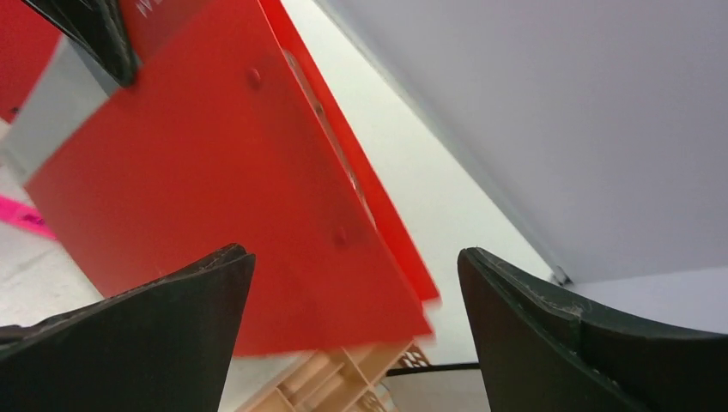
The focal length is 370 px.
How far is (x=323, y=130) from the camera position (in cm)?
16.7

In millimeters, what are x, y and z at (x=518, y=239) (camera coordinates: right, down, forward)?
(304, 66, 716)

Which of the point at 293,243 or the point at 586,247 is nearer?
the point at 293,243

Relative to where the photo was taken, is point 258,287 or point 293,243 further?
point 258,287

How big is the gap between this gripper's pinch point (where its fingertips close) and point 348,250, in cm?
3.8

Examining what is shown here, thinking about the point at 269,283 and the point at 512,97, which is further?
the point at 512,97

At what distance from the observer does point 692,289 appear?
551mm

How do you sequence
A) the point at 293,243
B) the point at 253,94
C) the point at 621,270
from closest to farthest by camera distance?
the point at 253,94
the point at 293,243
the point at 621,270

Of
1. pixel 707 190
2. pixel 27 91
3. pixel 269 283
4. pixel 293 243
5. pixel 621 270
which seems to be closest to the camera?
pixel 293 243

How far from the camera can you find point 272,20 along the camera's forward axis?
0.167 meters

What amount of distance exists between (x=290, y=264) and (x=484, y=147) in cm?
57.1

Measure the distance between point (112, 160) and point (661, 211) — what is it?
0.688 meters

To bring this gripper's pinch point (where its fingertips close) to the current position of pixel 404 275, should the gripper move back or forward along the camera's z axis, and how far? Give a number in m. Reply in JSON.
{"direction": "forward", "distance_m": 0.032}

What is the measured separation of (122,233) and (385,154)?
1.462ft

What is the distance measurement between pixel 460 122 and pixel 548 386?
0.663m

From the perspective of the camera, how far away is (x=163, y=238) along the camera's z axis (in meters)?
0.258

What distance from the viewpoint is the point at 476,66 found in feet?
1.991

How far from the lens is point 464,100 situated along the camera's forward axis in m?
0.661

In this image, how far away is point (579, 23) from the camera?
0.476 meters

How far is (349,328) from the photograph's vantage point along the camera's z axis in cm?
21.1

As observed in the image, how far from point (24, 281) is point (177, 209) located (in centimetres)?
31.8

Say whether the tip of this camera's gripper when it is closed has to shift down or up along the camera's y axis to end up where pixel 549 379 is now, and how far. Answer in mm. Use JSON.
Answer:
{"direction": "down", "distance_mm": 19}

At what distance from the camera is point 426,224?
640 millimetres

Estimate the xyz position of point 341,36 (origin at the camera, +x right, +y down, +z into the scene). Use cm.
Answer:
(-3.7, -31.5, 69.2)

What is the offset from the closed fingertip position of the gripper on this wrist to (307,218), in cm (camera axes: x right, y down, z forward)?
(-2.4, -1.2, 4.2)

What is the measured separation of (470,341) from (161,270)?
49.5 cm

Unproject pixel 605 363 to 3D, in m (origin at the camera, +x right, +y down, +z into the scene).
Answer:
(0.041, 0.027, 0.062)
